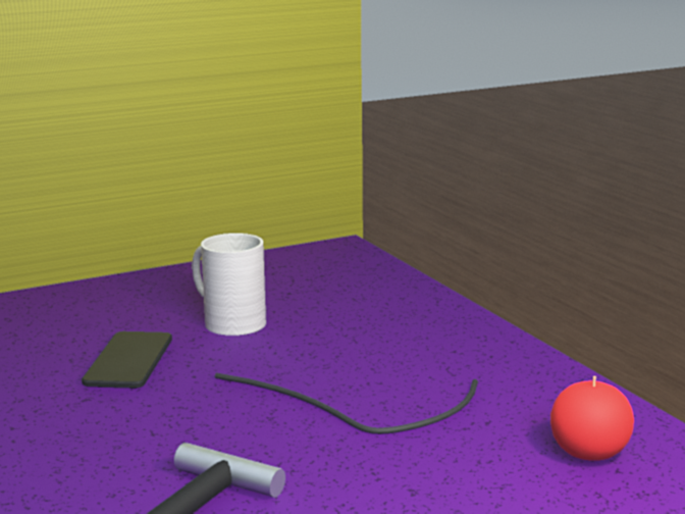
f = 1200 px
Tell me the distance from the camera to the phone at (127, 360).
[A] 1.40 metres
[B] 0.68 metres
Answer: A
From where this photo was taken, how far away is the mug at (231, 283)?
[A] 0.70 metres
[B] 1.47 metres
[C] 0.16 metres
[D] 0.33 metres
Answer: B
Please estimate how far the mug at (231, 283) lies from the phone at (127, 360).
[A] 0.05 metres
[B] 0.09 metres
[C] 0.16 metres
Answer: C
